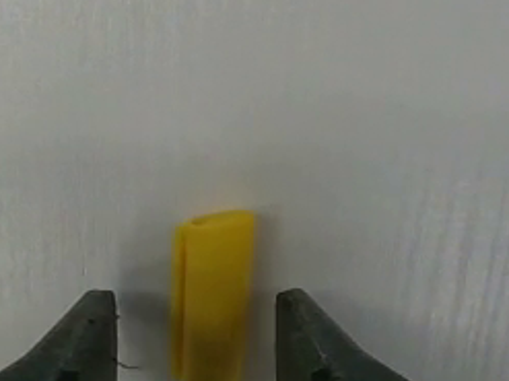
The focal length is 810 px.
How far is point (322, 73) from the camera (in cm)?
14.0
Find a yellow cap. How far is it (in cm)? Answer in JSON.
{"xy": [213, 246], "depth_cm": 14.3}
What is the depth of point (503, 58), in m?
0.136
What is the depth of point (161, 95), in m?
0.143
